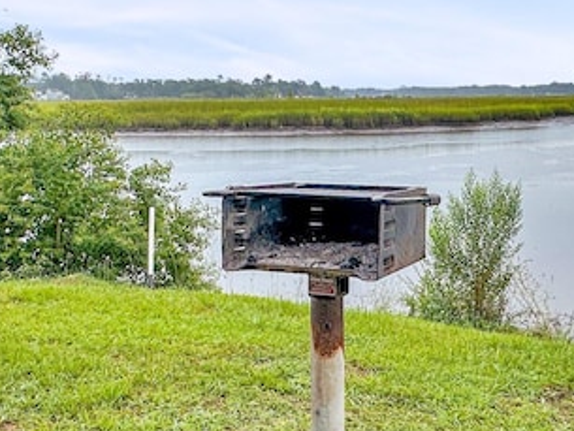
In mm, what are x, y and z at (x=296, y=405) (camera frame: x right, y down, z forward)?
(56, 811, 3059)

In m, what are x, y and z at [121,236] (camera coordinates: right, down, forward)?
(-1.61, 0.18, 7.17)

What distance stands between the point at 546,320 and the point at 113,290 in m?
4.11

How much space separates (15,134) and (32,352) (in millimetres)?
5643

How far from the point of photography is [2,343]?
3887 mm

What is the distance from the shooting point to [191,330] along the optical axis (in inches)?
167

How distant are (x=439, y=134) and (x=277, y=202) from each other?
128 ft

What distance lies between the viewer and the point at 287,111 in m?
44.9

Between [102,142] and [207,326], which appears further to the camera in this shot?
[102,142]

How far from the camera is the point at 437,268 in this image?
22.0ft

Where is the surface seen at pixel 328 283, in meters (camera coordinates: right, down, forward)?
(0.12, 0.18, 1.88)

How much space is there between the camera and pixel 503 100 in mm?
73069

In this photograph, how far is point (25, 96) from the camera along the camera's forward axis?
31.0 feet

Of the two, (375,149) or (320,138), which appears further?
(320,138)

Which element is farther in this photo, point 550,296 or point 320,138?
point 320,138

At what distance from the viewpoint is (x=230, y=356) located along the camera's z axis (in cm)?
371

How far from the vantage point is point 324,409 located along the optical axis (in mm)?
1977

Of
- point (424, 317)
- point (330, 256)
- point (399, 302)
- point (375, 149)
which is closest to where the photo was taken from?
point (330, 256)

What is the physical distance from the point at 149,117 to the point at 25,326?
40.2 meters

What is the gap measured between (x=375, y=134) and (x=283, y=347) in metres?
37.0

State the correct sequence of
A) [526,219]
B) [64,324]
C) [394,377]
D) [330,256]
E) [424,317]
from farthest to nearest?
[526,219] → [424,317] → [64,324] → [394,377] → [330,256]

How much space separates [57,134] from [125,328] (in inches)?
165

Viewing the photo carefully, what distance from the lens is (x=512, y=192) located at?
691cm
